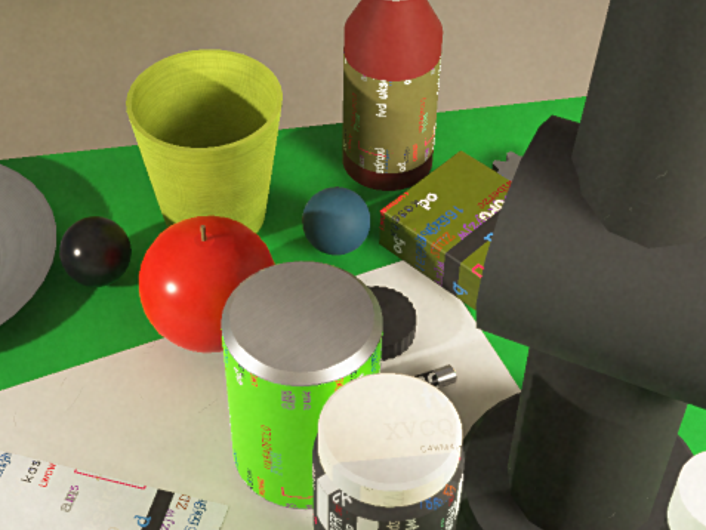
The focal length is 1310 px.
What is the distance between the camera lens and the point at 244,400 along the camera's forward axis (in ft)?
1.966

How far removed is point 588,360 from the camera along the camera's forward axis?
0.499 m

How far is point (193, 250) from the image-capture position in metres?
0.677

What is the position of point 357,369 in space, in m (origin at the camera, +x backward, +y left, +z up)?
(-0.581, -0.002, -0.046)

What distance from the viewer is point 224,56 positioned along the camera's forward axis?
0.753 m

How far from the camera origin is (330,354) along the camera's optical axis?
0.580m

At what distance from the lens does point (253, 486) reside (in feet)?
2.134

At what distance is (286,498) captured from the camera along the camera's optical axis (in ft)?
2.108

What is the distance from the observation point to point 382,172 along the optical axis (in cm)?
79.6

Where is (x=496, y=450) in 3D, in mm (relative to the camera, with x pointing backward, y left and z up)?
(-637, -69, -90)

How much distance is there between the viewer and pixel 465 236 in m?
0.742
